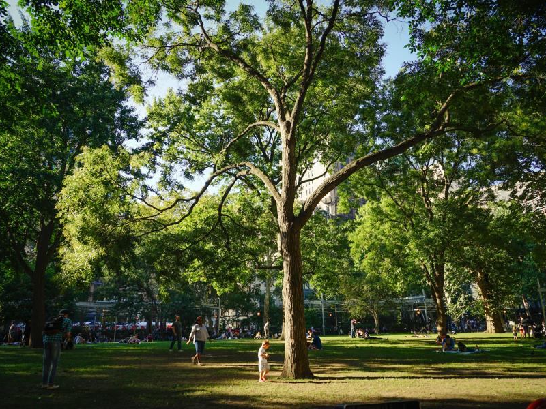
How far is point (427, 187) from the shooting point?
22614 mm

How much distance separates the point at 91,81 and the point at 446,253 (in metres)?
22.3

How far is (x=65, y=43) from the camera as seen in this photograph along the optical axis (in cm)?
947

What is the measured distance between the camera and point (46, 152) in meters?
20.6

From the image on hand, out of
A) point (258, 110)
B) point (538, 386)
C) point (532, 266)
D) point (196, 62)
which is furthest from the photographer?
point (532, 266)

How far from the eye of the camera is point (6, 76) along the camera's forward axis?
9789 mm

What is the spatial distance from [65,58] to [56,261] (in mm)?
12275

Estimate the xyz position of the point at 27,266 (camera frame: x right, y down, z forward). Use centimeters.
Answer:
(-1406, 359, 2174)

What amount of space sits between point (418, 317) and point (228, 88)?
55.5 meters

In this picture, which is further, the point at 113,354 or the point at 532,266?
the point at 532,266

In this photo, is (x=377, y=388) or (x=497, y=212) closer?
(x=377, y=388)

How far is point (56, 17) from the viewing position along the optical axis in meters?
9.23

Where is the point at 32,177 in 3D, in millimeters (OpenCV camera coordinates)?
(-12321, -1382, 19426)

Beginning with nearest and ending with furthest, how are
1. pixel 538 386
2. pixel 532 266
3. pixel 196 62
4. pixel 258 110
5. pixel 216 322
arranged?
pixel 538 386, pixel 196 62, pixel 258 110, pixel 532 266, pixel 216 322

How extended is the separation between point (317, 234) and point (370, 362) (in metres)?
11.0

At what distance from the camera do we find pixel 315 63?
1130cm

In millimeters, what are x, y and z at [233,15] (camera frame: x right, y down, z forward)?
(-1421, -6900, 13580)

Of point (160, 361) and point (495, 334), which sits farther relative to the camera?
point (495, 334)

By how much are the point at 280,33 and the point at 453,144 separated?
40.9 ft

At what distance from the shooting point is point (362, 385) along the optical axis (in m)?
8.77

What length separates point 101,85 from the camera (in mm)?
20762

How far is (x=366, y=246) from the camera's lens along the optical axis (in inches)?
1018

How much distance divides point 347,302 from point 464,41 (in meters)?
39.5
